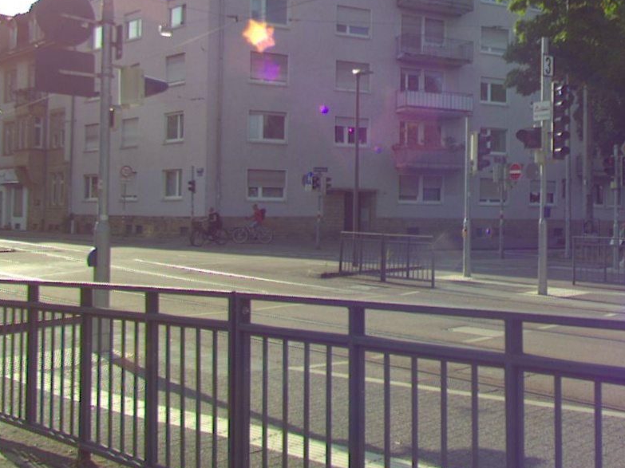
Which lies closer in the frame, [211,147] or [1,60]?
[211,147]

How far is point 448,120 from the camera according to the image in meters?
42.7

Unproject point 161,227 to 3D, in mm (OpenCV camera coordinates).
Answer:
(-7577, -358, 42497)

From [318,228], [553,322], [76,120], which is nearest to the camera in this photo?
[553,322]

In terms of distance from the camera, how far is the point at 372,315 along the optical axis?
493 inches

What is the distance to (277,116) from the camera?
1598 inches

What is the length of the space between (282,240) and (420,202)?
26.4 ft

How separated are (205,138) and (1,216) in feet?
82.5

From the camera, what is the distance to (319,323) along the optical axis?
11.7 m

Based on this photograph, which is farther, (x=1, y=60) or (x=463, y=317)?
(x=1, y=60)

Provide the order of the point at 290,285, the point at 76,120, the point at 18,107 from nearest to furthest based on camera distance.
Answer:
1. the point at 290,285
2. the point at 76,120
3. the point at 18,107

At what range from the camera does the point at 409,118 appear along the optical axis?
42405 millimetres

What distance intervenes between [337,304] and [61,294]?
223 inches

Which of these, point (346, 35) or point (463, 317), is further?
point (346, 35)

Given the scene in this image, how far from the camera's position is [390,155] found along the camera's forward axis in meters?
42.8

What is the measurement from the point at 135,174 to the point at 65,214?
8868 mm

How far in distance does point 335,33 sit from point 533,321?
106 ft

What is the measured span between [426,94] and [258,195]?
14618 millimetres

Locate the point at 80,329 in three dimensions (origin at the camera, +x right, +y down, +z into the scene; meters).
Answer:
(-2.86, 1.15, 10.62)

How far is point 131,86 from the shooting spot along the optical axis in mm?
8584

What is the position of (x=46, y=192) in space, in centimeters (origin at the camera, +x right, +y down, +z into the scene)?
(-1654, -266, 5334)

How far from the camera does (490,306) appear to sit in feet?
43.6

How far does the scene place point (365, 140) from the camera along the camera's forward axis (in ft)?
139
